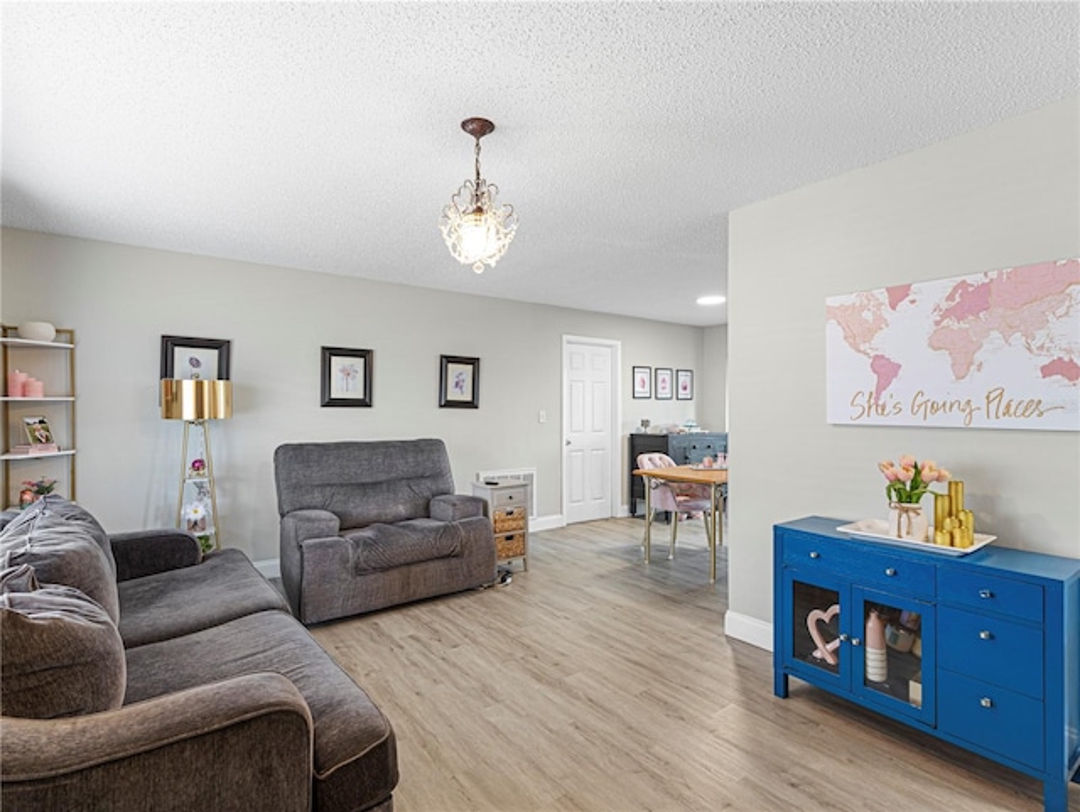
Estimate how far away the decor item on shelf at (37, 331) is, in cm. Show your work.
Opposite edges: (18, 330), (56, 332)
True size: about 22.8 cm
Size in the image = sqrt((56 - 18)^2 + (332 - 330)^2) = 38 px
Focal length: about 550 px
Depth = focal length * true size / size in the image = 550 * 22.8 / 38 = 330.0 cm
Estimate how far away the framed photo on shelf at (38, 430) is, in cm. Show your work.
Opposite edges: (23, 418), (54, 442)
True size: about 24.3 cm
Size in the image = sqrt((54 - 23)^2 + (442 - 418)^2) = 39 px
Depth = focal length * true size / size in the image = 550 * 24.3 / 39 = 342.7 cm
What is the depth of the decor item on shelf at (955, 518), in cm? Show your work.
Opposite edges: (953, 479), (953, 548)
True size: about 25.6 cm
Size in the image = 548 - 479 = 69 px
Depth = focal length * true size / size in the image = 550 * 25.6 / 69 = 204.1 cm
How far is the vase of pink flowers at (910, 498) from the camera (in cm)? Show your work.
Opposite edges: (914, 457), (914, 541)
True size: about 33.1 cm
Size in the image = 541 - 457 = 84 px
Depth = focal length * true size / size in the image = 550 * 33.1 / 84 = 216.7 cm
